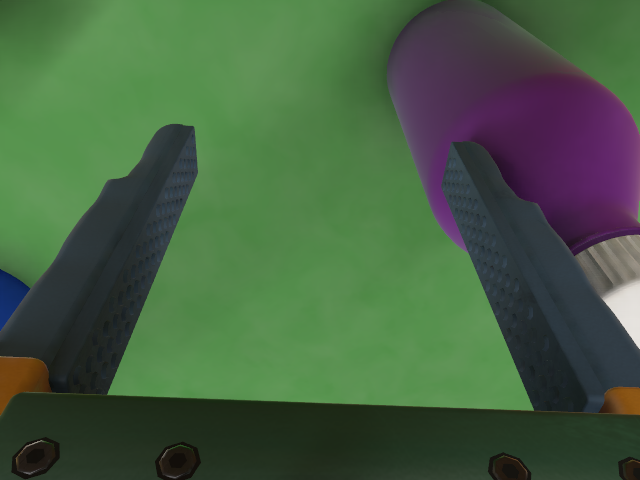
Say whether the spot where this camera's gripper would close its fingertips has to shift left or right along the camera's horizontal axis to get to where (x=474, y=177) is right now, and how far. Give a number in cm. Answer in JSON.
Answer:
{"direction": "right", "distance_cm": 4.2}

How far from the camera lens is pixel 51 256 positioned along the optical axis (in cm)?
37.5

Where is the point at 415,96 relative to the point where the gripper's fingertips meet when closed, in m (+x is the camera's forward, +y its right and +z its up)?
(0.059, 0.041, 0.036)

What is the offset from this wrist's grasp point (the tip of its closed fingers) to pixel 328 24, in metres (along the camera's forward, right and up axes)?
(0.119, 0.004, 0.093)

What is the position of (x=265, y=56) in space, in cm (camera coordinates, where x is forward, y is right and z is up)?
(29.5, -3.1, 10.5)

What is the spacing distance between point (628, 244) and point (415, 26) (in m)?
0.188

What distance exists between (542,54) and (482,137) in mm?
50

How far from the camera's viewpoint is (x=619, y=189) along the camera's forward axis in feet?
0.491

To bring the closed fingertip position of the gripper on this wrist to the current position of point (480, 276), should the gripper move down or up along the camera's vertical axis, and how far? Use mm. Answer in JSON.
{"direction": "down", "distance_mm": 36}

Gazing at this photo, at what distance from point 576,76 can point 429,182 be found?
5.9 centimetres

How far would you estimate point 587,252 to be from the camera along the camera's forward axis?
128 mm

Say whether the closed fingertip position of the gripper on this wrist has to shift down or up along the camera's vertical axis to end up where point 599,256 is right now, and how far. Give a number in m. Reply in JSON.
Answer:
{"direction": "down", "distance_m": 0.031}

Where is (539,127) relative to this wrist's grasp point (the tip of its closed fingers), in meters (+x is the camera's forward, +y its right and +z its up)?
(-0.007, 0.067, 0.008)

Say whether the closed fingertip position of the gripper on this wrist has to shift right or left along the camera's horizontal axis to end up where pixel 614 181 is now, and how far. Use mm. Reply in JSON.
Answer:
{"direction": "right", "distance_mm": 85}

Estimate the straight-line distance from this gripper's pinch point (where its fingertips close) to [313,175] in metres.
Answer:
0.174

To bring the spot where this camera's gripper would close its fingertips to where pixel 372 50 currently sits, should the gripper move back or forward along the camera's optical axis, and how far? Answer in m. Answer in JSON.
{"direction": "forward", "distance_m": 0.127}

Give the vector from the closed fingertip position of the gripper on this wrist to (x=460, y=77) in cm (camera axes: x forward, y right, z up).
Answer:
(2.9, 5.3, 3.5)

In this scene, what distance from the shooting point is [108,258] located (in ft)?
0.333

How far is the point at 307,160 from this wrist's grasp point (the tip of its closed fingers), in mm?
169

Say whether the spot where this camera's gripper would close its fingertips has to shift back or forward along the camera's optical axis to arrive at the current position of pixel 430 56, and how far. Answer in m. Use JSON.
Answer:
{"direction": "forward", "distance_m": 0.064}
